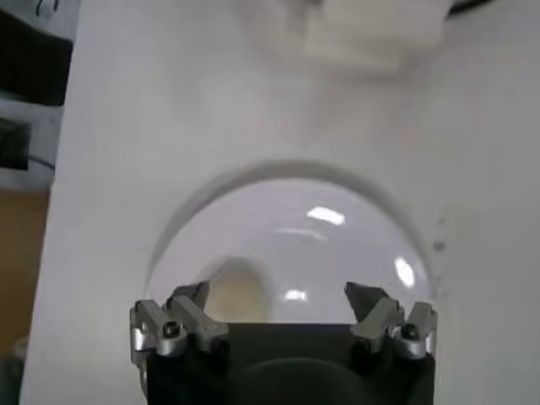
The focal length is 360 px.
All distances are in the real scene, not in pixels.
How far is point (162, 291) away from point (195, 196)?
10.3 centimetres

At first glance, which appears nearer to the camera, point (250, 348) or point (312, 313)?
point (250, 348)

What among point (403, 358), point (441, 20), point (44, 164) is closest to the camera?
point (403, 358)

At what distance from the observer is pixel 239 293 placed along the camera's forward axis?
378 millimetres

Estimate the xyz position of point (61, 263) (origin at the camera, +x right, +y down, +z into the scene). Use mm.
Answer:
(-220, 64, 371)

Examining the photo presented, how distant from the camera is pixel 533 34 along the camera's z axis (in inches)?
16.31

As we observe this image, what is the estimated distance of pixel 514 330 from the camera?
1.330ft

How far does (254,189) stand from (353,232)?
0.379 ft

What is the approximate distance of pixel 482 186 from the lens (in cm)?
40.6

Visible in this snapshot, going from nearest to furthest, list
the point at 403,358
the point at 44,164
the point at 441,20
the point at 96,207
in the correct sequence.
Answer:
the point at 403,358 → the point at 441,20 → the point at 96,207 → the point at 44,164

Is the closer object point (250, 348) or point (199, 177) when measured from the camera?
point (250, 348)

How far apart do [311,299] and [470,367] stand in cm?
19.4

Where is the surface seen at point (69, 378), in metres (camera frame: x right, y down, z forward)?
(-0.210, 0.184, 0.369)

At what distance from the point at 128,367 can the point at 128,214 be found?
161 mm

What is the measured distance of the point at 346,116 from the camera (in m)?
0.395

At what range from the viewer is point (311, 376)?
12.9cm

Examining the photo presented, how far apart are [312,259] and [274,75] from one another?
0.662 feet

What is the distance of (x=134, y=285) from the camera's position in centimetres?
37.4

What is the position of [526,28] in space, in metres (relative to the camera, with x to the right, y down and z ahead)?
(0.291, -0.198, 0.414)

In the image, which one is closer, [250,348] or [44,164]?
[250,348]

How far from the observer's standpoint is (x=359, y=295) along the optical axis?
202 millimetres

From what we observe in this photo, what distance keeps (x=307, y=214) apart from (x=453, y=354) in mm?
226

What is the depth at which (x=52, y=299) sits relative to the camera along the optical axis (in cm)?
37.0
